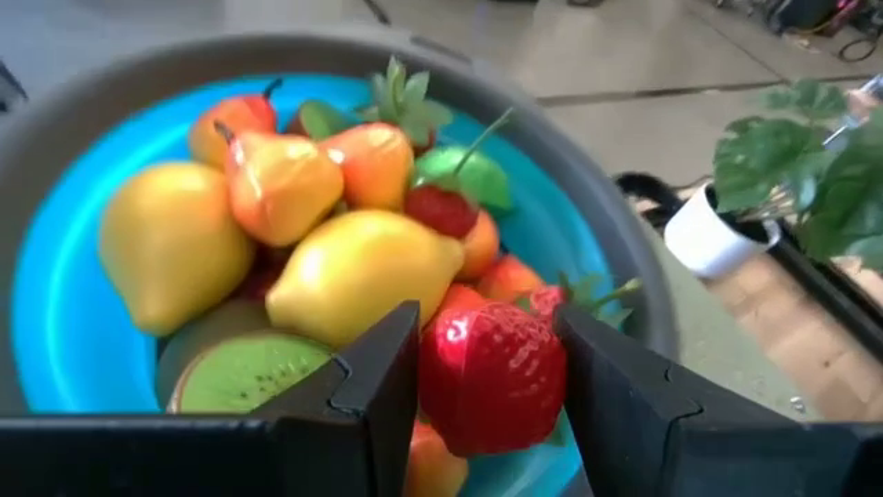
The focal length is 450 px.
Query: With an aperture of 1 centimeter, is the gripper too narrow for the red strawberry at pixel (491, 351)? (yes/no)
Result: yes
Query: To place the fruit at pixel (175, 247) at the red strawberry at pixel (491, 351), would a person move it down or up in the picture?
Result: down
Query: The red strawberry at pixel (491, 351) is the target. Which way does the fruit at pixel (175, 247) have to move in the image to reach it, right or left?
Result: right
